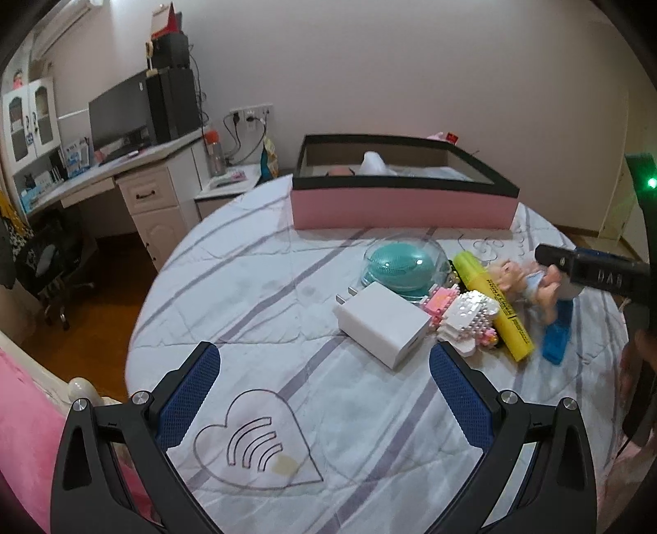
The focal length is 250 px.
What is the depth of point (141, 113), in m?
0.894
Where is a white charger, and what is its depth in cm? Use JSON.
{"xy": [382, 321], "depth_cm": 14.7}
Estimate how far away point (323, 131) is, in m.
1.224
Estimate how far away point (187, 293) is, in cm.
19.3
